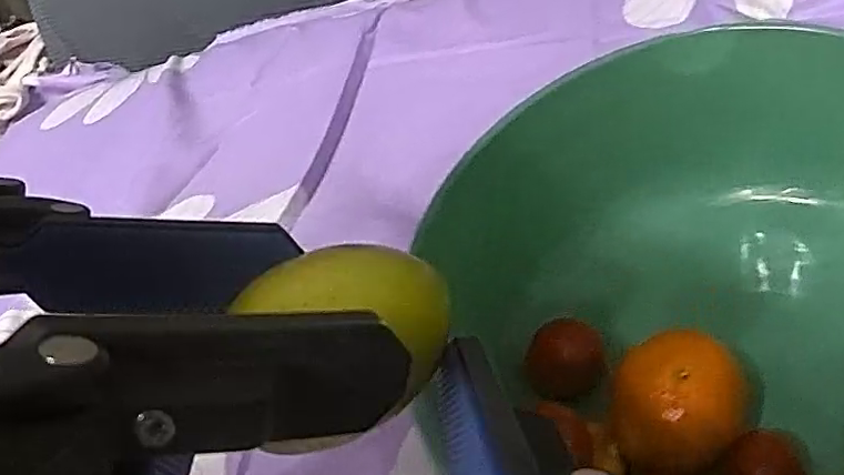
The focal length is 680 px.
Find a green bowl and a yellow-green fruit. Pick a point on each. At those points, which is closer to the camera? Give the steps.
Green bowl: at (809, 196), depth: about 21.8 cm
Yellow-green fruit: at (339, 278), depth: about 11.0 cm
Compare the depths: 11.0 < 21.8
Closer: yellow-green fruit
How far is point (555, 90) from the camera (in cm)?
23.9
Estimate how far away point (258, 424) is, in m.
0.08
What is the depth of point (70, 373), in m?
0.07
